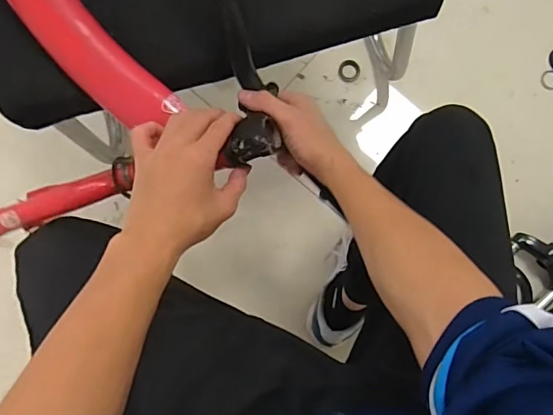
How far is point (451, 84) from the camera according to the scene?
3.262 ft

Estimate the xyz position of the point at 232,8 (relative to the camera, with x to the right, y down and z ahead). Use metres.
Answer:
(-0.038, -0.187, 0.466)

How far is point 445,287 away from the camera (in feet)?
1.08

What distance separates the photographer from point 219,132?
1.463 ft

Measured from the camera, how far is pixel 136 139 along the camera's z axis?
46.7 centimetres

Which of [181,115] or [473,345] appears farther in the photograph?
[181,115]

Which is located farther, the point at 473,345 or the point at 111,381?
the point at 111,381

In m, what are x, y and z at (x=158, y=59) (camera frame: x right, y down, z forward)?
(-0.114, -0.149, 0.512)

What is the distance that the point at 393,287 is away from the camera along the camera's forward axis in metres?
0.36

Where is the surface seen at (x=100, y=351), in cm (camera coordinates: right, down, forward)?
(-11.3, 9.6, 34.2)

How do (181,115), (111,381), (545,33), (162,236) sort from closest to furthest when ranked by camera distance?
(111,381) → (162,236) → (181,115) → (545,33)

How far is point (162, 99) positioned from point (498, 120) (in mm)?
759

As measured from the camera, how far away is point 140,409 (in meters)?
0.46

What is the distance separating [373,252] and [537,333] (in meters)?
0.15

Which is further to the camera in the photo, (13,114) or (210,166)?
(13,114)

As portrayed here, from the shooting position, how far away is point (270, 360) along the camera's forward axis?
47.9 cm

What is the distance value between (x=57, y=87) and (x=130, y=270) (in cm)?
24.4

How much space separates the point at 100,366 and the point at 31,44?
13.52 inches

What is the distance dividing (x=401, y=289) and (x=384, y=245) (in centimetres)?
4.0

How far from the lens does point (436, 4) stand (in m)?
0.52

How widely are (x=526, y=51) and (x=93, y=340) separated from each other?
0.96m

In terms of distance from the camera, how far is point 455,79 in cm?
99.0

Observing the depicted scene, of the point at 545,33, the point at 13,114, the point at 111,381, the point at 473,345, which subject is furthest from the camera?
the point at 545,33
